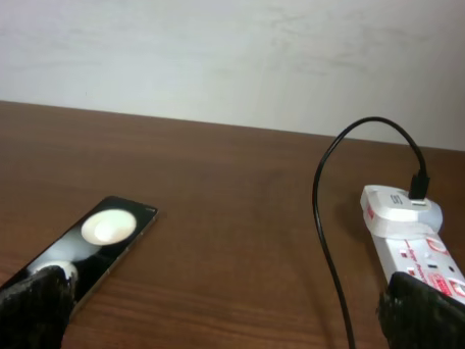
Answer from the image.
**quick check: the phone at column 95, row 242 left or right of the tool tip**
left

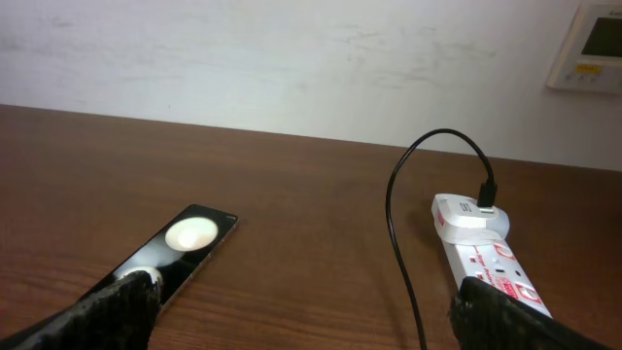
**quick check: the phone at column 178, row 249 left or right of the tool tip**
left

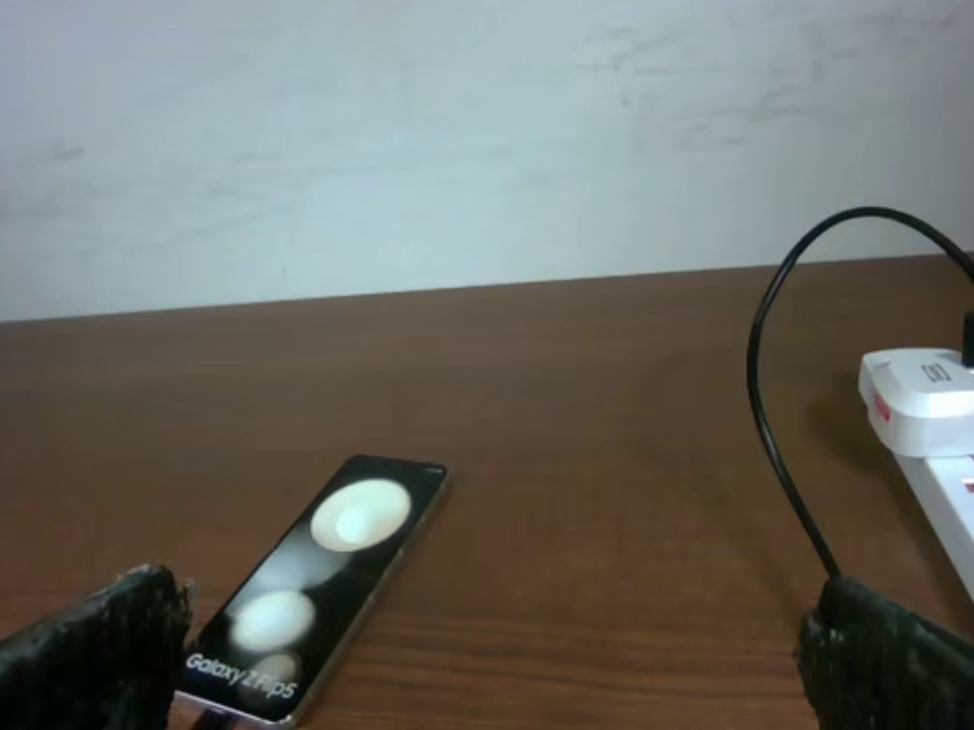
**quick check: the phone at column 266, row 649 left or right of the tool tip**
left

